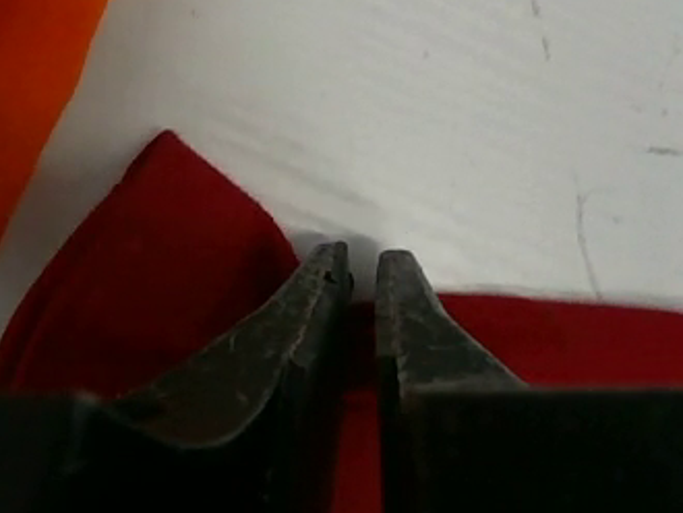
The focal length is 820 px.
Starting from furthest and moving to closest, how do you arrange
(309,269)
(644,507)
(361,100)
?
(361,100), (309,269), (644,507)

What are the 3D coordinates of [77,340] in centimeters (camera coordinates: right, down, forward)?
(-4.5, 1.4, 14.2)

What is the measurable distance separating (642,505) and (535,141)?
0.455 ft

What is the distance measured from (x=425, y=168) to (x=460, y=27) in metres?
0.03

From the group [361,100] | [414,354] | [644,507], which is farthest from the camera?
[361,100]

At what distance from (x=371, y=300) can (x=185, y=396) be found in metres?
0.08

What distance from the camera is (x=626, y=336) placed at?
17.1cm

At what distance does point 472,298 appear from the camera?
163mm

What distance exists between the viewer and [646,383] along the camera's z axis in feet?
0.57

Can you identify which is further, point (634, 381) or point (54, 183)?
point (634, 381)

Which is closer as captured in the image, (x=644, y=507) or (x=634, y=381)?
(x=644, y=507)

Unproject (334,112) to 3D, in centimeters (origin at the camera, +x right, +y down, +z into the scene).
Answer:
(-0.1, -2.7, 15.2)

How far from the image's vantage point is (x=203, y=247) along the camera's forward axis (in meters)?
0.15

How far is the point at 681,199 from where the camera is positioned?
175 mm

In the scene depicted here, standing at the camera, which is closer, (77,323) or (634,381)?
(77,323)

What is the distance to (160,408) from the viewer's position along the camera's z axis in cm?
7.9

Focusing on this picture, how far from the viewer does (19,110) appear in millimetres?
117

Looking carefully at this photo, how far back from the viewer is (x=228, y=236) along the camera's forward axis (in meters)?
0.15

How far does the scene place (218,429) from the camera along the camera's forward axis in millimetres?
72

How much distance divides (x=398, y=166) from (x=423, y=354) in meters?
0.07

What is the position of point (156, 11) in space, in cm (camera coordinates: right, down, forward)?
(-3.2, -4.3, 14.1)

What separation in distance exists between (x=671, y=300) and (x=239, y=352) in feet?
0.38

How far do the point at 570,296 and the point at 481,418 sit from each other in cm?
14.1
